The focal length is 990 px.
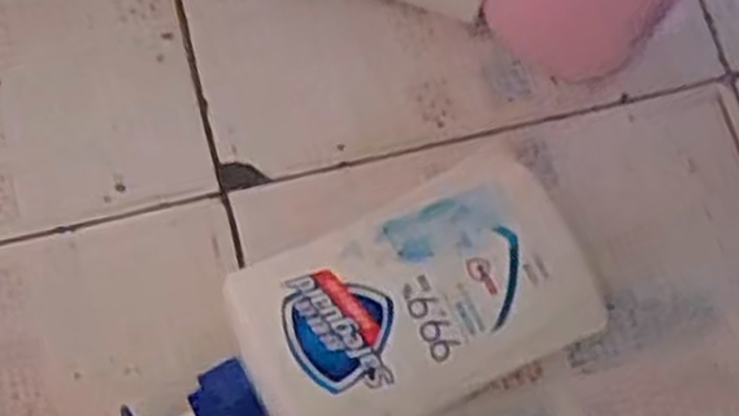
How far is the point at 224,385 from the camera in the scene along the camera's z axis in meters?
0.399

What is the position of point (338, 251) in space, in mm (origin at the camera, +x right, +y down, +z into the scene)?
(-13, 18, 401)

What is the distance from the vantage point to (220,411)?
15.64 inches

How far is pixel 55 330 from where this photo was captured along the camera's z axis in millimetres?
434

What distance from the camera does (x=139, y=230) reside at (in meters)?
0.447

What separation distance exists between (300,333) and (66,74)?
0.182m

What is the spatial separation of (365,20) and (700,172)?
0.567ft

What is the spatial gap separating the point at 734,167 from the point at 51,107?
0.321m

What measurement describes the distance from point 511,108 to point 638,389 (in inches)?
5.49

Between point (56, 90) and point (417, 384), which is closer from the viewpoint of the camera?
point (417, 384)

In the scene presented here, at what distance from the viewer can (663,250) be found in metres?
0.455

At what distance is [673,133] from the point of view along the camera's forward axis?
0.471 meters

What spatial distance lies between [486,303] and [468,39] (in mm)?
147

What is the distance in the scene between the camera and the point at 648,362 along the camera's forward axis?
44.0cm

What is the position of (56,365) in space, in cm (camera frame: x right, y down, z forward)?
(-13.7, 6.9, 42.8)

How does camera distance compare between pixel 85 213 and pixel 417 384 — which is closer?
pixel 417 384

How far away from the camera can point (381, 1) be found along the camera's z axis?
0.477 meters

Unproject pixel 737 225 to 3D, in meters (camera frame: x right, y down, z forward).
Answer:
(0.167, 0.008, 0.461)

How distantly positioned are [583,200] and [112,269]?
217 millimetres

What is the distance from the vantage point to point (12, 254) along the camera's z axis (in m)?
0.438
